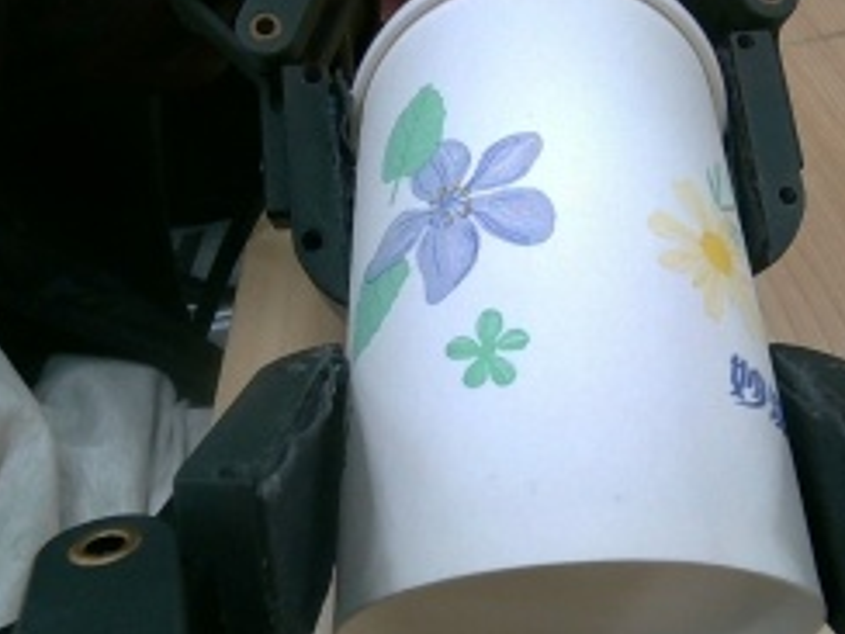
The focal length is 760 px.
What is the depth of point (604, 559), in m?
0.064
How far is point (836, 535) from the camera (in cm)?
7.6
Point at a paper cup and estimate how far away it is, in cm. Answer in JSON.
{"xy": [573, 549], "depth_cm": 6.4}
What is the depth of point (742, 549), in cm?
6.8
